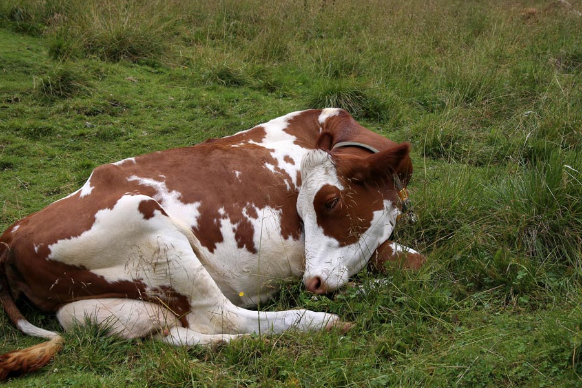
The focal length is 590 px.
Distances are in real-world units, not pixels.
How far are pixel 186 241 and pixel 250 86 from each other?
13.6 ft

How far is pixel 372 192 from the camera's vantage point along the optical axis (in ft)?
12.8

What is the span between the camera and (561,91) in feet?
18.8

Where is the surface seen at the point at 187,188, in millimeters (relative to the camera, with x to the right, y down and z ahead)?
(-660, -36, 3752)

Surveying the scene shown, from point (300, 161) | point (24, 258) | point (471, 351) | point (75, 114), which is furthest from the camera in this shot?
point (75, 114)

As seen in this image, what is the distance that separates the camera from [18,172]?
17.2ft

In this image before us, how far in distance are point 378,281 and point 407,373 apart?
88cm

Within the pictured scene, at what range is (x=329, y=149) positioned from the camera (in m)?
4.27

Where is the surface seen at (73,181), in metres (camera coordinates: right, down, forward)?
(-1.88, -0.11, 5.13)

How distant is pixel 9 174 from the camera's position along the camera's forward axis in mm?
5175

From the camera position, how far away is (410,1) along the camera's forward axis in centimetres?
1063

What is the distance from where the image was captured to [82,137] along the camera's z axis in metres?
5.96

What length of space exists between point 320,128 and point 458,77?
2.67 metres

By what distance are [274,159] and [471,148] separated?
87.1 inches

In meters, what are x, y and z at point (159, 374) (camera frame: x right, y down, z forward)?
(-0.62, 0.86, 2.80)

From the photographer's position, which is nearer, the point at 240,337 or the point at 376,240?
the point at 240,337

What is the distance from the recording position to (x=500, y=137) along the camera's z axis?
5453 millimetres

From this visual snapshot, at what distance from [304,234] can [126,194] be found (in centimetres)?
114

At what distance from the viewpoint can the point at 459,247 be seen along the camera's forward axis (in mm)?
3885

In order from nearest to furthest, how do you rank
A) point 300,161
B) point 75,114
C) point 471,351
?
point 471,351 → point 300,161 → point 75,114

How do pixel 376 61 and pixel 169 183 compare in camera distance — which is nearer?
pixel 169 183

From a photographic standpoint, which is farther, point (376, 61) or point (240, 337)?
point (376, 61)

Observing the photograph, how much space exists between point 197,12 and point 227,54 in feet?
6.22
